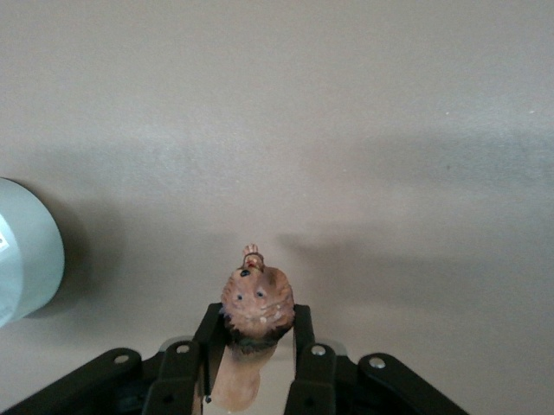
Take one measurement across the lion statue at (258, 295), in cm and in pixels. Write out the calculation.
Actual size ≈ 2.9 cm
Edges: (222, 305), (290, 288)
Size in the image = sqrt((290 - 222)^2 + (305 - 288)^2) = 70 px
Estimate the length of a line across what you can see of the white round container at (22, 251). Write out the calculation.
Actual size ≈ 9.3 cm
Edges: (32, 193), (32, 312)
Size in the image = 312 - 193 = 119 px
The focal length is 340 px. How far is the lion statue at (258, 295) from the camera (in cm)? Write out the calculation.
Depth = focal length * actual size / size in the image = 340 * 2.9 / 70 = 14.1 cm
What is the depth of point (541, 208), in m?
0.207
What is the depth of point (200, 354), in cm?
11.7
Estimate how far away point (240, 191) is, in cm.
23.4
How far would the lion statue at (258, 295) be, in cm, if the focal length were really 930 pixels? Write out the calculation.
Depth = focal length * actual size / size in the image = 930 * 2.9 / 70 = 38.5 cm
